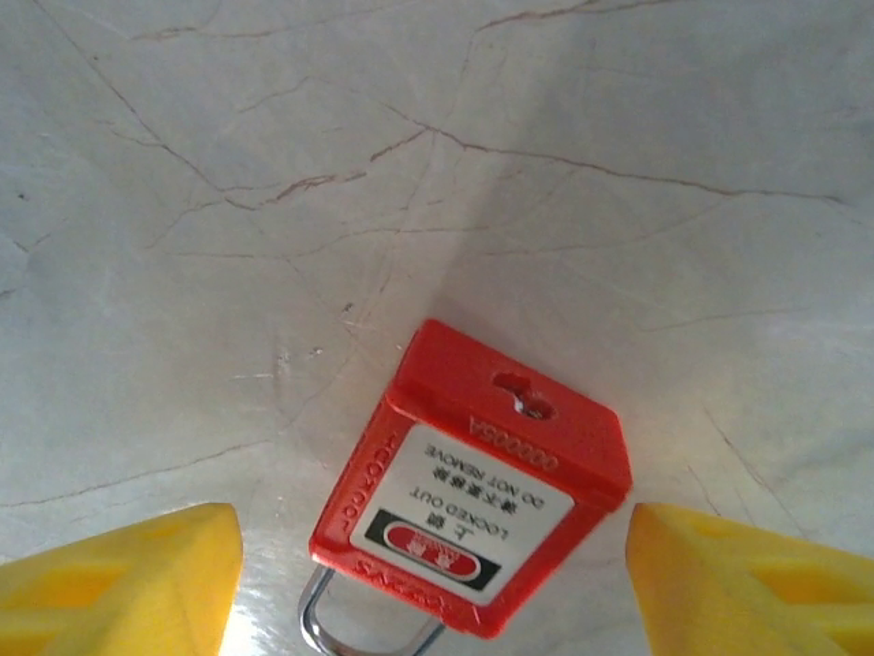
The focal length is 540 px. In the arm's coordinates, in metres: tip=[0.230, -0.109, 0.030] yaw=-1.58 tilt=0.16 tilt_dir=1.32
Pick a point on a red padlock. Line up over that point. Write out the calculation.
Red padlock: at (471, 499)
Going straight down, the gripper lands at: (433, 533)
Gap right in the image ~ 0.007 m
Gap up in the image ~ 0.012 m
Image right, in the arm's axes = (cos(yaw), sin(yaw)) = (cos(-1.58), sin(-1.58)) = (-0.009, -1.000)
Image up, in the arm's axes = (-sin(yaw), cos(yaw)) = (1.000, -0.009)
Move = gap right * image right + gap up * image up = 0.007 * (-0.009, -1.000) + 0.012 * (1.000, -0.009) = (0.012, -0.007) m
New position = tip + move = (0.230, -0.109) + (0.012, -0.007) = (0.242, -0.116) m
Length of the move = sqrt(0.012**2 + (-0.007)**2) = 0.014 m
Lined up already (within 0.02 m)? 0.014 < 0.02, so yes
